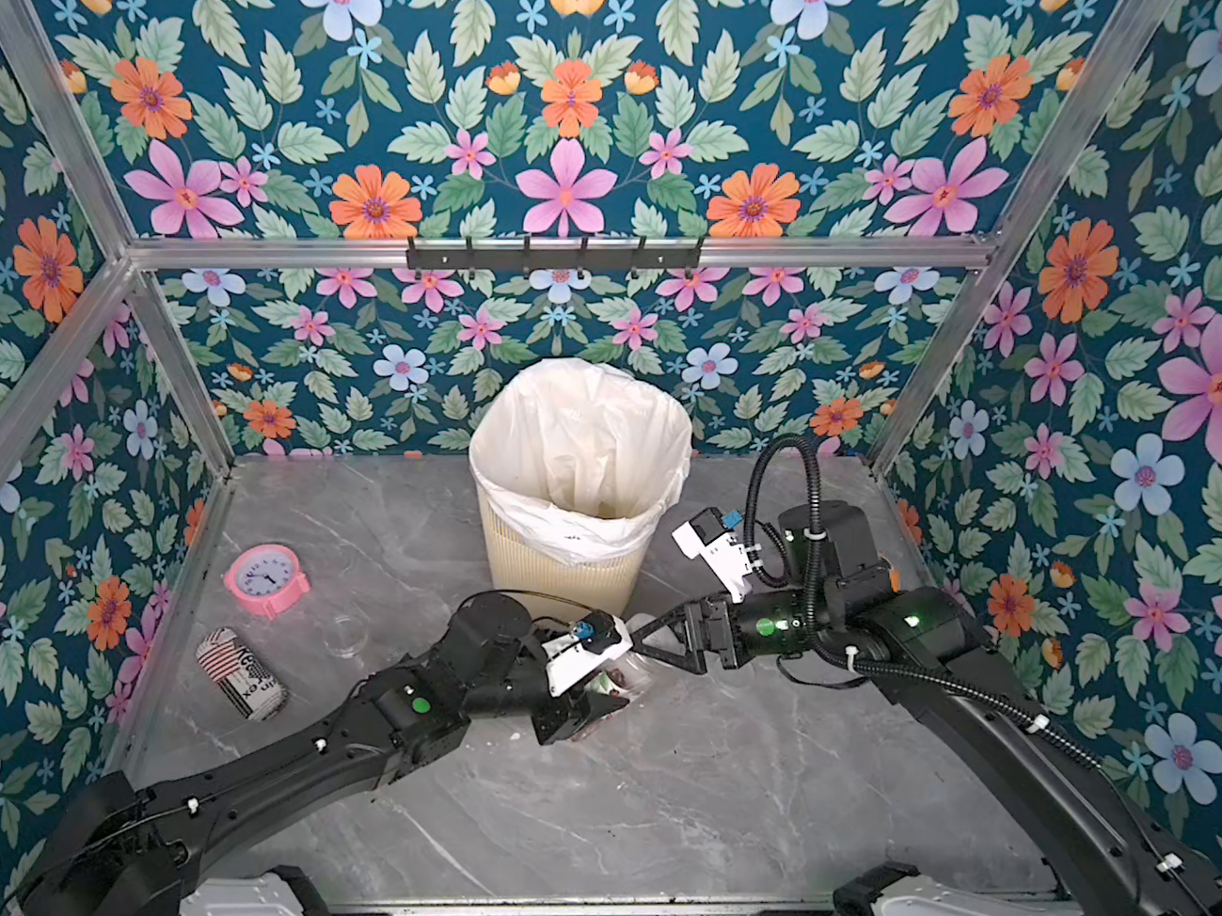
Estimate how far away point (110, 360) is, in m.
0.954
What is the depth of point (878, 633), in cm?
50.5
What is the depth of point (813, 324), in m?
1.059
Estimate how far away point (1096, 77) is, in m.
0.773
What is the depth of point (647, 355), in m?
1.108
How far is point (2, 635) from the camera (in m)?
0.760
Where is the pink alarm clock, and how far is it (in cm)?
(264, 579), 103.2 cm
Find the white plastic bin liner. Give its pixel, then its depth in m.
(570, 460), 0.972 m
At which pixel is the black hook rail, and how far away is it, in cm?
(468, 257), 93.7 cm
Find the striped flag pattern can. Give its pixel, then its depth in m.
(232, 663), 0.936 m
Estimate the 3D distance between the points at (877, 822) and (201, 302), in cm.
115.7
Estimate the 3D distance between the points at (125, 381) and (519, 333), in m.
0.579
